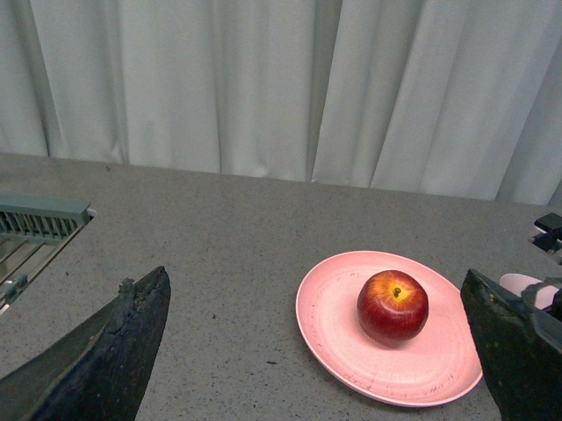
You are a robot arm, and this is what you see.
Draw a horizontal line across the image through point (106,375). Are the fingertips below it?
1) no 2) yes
1
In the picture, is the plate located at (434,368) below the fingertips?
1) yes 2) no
1
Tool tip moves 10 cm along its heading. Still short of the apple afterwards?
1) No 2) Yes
2
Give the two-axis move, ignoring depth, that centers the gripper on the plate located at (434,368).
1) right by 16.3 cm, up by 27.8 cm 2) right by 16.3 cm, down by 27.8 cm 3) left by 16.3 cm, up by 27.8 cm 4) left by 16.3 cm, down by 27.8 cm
2
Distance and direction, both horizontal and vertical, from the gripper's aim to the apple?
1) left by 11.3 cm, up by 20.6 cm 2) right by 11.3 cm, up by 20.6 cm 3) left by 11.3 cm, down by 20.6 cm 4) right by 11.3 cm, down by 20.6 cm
4
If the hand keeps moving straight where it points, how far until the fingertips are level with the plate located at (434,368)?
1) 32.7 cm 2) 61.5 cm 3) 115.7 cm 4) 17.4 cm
4
